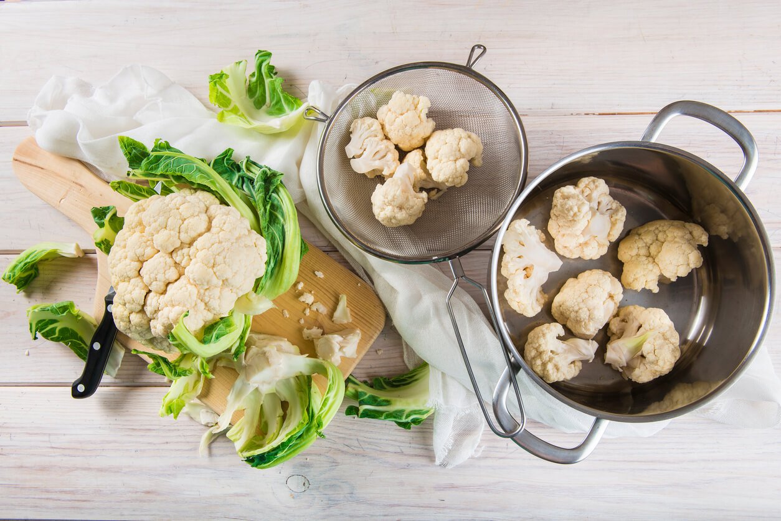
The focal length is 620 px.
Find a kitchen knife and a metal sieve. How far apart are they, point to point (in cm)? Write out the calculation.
Kitchen knife: at (97, 352), depth ≈ 57.9 cm
Metal sieve: at (448, 210), depth ≈ 59.4 cm
Gap in the image plane ≈ 35.3 cm
Depth gap = 59.4 - 57.9 = 1.5 cm
Distance = √(gap in the image plane² + depth gap²) = √(35.3² + 1.5²) = 35.3 cm
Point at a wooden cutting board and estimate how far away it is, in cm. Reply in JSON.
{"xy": [325, 290], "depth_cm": 57.9}
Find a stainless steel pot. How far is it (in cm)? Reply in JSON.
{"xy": [688, 301], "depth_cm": 58.2}
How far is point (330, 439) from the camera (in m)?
0.60
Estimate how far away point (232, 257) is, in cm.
49.0
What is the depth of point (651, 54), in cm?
59.5
